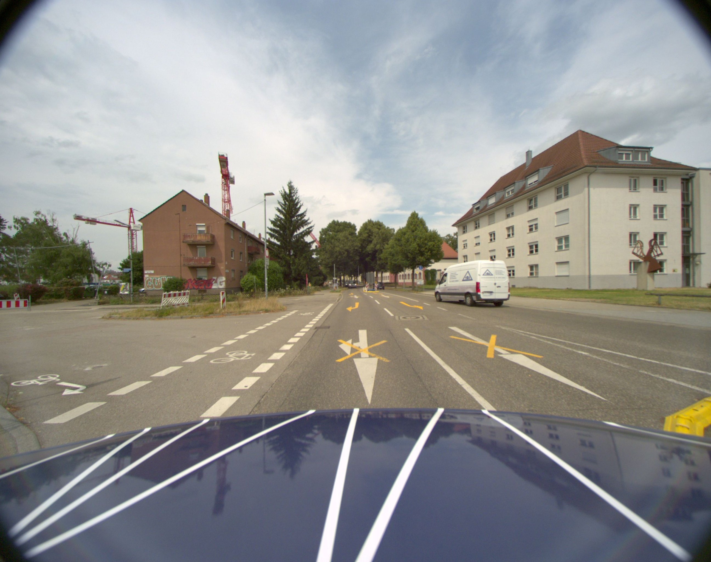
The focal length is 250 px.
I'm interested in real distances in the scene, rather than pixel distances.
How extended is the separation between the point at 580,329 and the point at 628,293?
17.6 m

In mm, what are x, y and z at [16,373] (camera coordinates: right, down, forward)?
(-7213, 1899, 5284)

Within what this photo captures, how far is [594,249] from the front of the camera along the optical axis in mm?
23916

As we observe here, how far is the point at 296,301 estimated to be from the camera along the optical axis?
19.9 meters

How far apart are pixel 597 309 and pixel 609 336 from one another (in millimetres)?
7862

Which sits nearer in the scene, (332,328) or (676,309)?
(332,328)

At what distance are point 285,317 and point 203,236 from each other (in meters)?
24.0

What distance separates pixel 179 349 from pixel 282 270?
32.1m

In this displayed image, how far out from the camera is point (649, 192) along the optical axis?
24.5m

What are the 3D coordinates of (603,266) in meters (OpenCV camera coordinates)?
(23.81, -1.67, 24.07)

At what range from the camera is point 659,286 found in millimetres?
24804

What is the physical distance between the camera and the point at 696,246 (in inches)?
1006

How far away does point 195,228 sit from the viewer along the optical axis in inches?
1208

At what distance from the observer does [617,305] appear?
13471 mm

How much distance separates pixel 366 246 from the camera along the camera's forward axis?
63.0 meters

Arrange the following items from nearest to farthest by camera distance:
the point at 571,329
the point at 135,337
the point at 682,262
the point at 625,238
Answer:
the point at 571,329 → the point at 135,337 → the point at 625,238 → the point at 682,262

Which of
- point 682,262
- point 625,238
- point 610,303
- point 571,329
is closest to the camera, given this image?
point 571,329

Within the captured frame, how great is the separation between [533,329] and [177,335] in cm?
1209

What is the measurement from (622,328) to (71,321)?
24.7 meters

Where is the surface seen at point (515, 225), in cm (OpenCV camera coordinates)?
(2094, -768, 3303)

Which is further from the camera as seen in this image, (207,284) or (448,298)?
(207,284)

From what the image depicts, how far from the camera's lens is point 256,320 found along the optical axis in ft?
39.2

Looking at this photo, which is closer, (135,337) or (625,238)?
(135,337)
